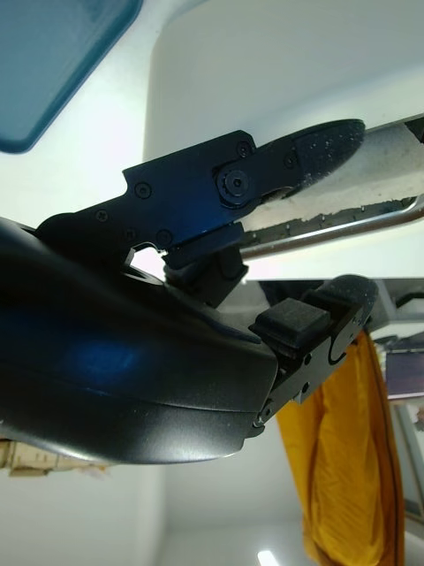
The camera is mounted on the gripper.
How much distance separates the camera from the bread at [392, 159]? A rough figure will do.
13cm

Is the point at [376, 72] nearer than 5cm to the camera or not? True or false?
false

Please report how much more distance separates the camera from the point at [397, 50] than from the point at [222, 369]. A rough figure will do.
4cm

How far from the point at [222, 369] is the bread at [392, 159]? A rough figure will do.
14cm

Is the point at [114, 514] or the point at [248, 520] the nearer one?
the point at [114, 514]

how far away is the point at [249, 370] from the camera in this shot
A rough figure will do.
7cm

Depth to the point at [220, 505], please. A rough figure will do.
329cm

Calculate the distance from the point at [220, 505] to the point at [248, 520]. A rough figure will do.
44cm

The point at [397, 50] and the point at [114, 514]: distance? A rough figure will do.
408cm

